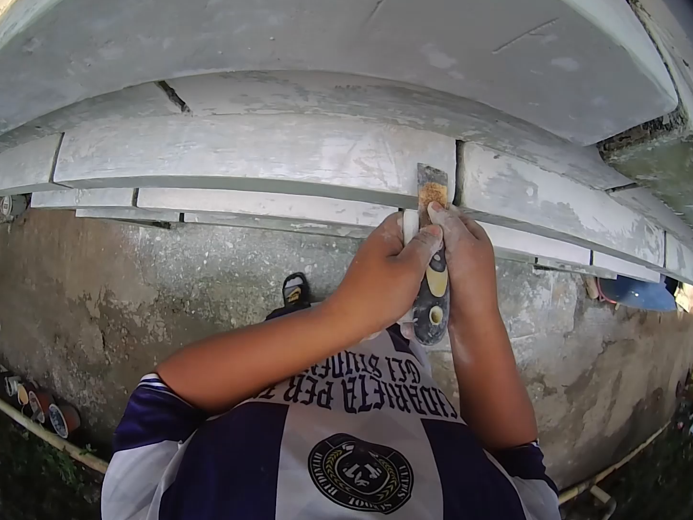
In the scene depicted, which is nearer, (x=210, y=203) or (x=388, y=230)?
(x=388, y=230)

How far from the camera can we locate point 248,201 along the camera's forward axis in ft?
1.880

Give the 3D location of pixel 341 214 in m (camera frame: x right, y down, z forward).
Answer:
(-0.009, -0.093, 0.597)

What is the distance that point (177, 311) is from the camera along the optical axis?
137.0 centimetres

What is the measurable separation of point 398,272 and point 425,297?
3.3 centimetres

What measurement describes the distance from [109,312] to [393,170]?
1858mm

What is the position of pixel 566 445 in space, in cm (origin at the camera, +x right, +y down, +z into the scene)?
(200.3, 159.5, 164.9)

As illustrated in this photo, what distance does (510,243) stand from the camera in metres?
0.620

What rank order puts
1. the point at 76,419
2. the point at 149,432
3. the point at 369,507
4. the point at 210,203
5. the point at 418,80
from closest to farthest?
the point at 418,80 < the point at 369,507 < the point at 149,432 < the point at 210,203 < the point at 76,419

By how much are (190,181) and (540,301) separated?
1828 millimetres

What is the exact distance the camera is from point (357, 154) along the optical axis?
1.021 feet

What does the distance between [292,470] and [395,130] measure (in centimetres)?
34.0

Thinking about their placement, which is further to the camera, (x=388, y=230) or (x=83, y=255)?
(x=83, y=255)

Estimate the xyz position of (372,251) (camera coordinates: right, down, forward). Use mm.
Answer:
(22, -7, 246)

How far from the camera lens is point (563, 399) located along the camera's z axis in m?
1.618

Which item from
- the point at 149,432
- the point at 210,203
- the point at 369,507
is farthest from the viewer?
the point at 210,203

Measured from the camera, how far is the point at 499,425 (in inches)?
9.89

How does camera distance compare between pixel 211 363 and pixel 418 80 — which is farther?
pixel 211 363

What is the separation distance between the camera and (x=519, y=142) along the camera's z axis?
27.9 centimetres

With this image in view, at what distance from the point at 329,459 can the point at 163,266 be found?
1509 millimetres

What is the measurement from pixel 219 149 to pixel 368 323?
0.255m

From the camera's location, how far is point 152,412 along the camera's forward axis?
208mm

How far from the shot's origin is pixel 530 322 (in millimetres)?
1480
